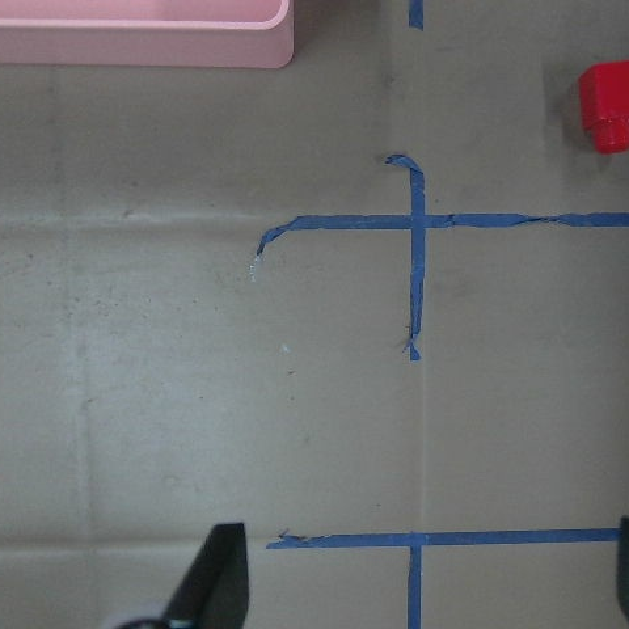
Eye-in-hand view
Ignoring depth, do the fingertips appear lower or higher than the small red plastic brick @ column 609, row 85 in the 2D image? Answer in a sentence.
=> In the 2D image, the fingertips appear lower than the small red plastic brick @ column 609, row 85.
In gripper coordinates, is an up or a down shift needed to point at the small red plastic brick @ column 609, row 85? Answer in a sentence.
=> In the gripper's own frame, pointing straight at the small red plastic brick @ column 609, row 85 requires the gripper to move up.
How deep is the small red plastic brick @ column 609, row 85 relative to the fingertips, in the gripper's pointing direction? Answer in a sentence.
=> Projected onto the approach axis, the distance from the fingertips to the small red plastic brick @ column 609, row 85 comes to 26.7 cm.
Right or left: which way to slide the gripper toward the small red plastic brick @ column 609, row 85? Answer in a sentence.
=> From the hand's current position, the small red plastic brick @ column 609, row 85 is to the right.
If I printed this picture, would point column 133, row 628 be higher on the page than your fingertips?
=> No.
